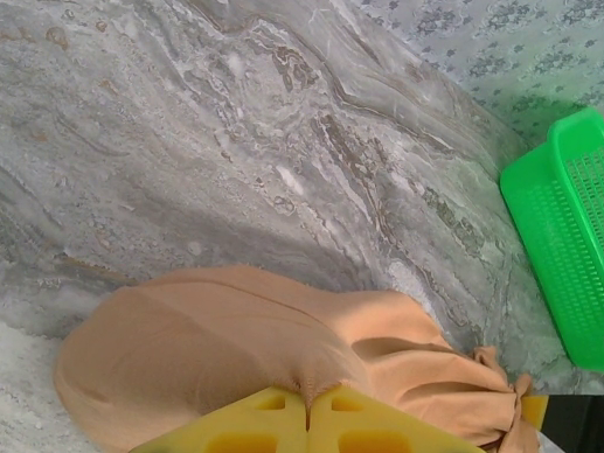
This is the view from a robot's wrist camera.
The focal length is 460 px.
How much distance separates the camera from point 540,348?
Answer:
598 millimeters.
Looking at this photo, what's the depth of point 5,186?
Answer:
261 millimeters.
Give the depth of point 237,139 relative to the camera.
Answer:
377 millimeters.
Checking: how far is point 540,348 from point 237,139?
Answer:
488 millimeters.
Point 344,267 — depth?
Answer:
413 millimeters.
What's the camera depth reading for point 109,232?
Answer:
291 millimeters.
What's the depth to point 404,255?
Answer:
473 millimeters.
